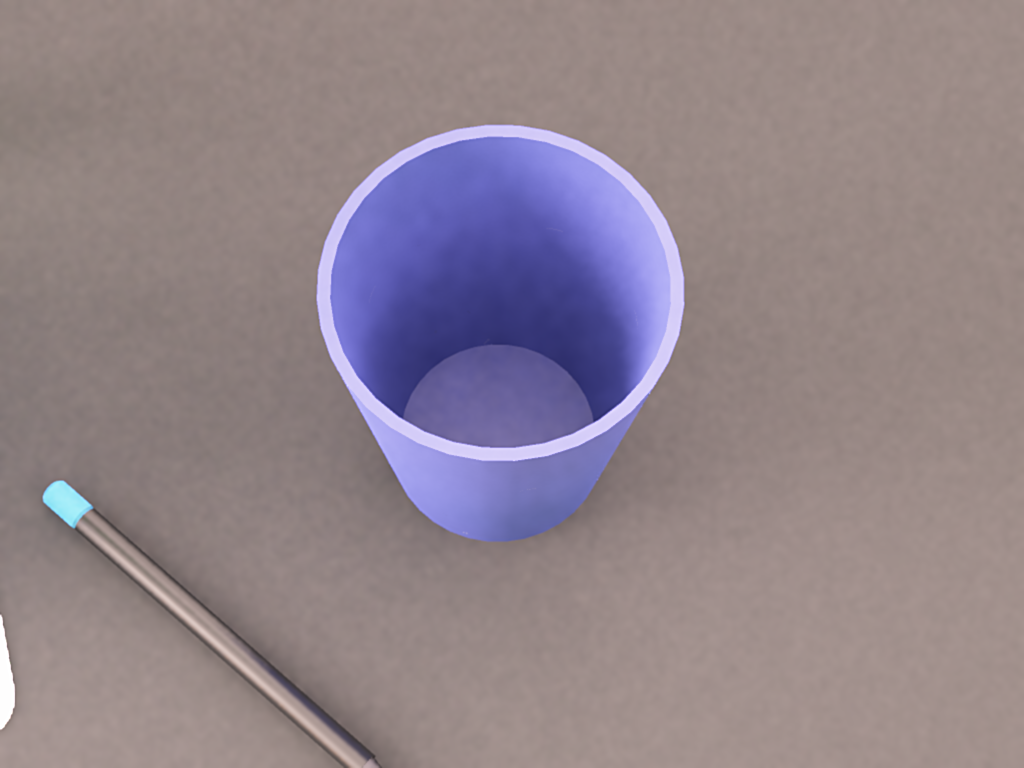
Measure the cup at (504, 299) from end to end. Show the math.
Physical size ≈ 9.4 cm
Opposite edges: (417, 143), (600, 473)
Size in the image = √((600 − 417)² + (473 − 143)²) = 377 px
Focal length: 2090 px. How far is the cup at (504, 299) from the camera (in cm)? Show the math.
Distance from the camera = focal length × physical size / size in the image = 2090 × 9.4 / 377 = 52.1 cm
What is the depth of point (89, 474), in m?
0.571
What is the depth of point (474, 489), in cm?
49.9
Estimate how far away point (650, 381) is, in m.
0.473
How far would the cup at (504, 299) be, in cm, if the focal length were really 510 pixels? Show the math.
Distance from the camera = focal length × physical size / size in the image = 510 × 9.4 / 377 = 12.7 cm
